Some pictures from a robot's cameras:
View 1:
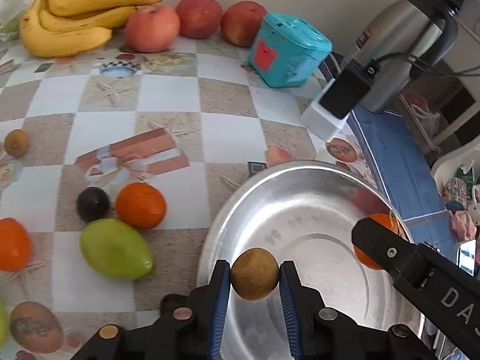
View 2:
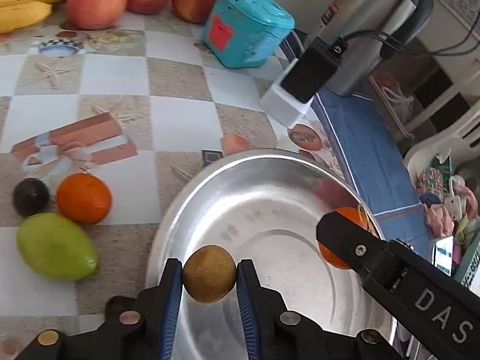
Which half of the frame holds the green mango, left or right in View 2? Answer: left
